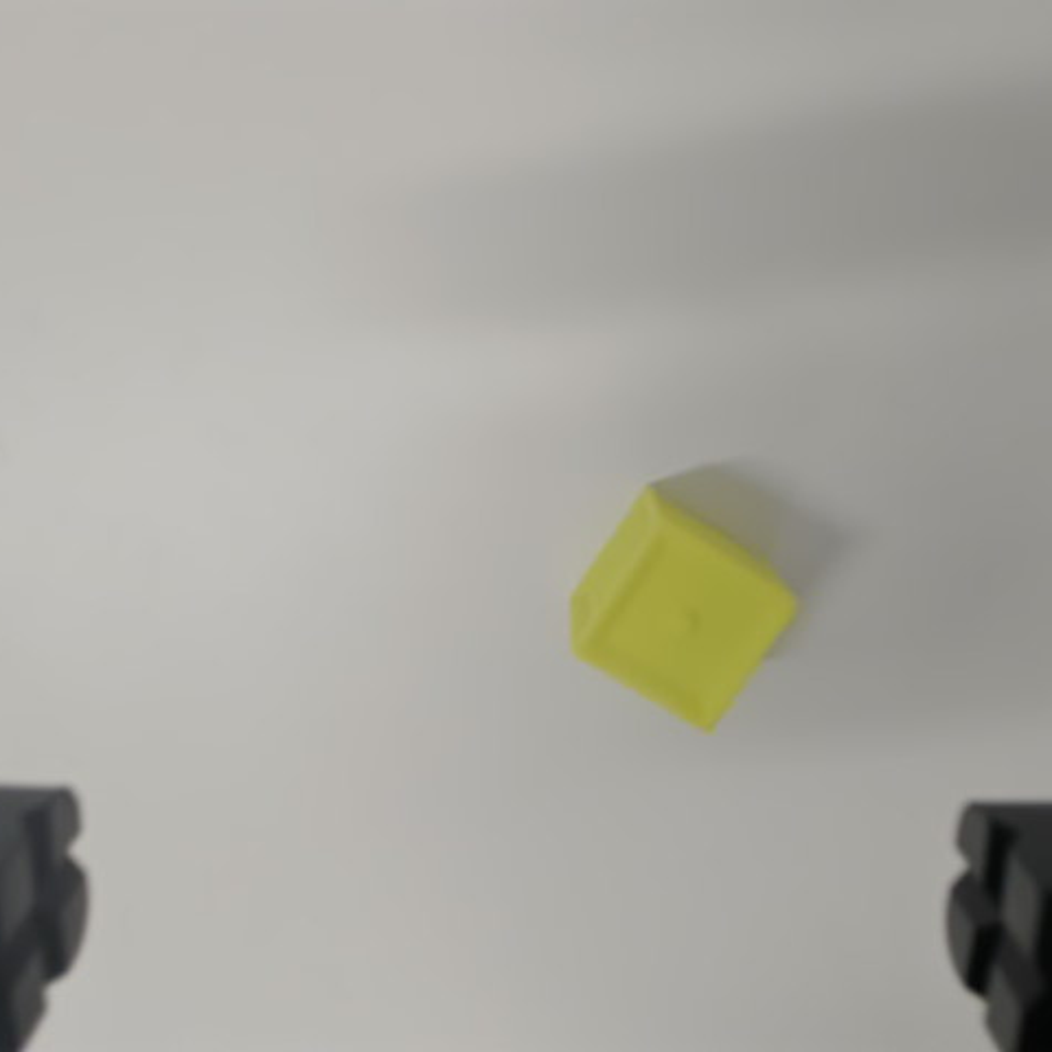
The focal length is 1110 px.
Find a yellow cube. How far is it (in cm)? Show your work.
Pixel: (678, 614)
Edges: (596, 559), (755, 665)
Size in the image = √((755 − 596)² + (665 − 559)²) = 191 px
Real size ≈ 6.7 cm
Distance from the camera = focal length × real size / size in the image = 1110 × 6.7 / 191 = 38.9 cm
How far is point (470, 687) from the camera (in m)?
0.421
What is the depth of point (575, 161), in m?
0.380
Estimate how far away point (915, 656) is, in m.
0.415
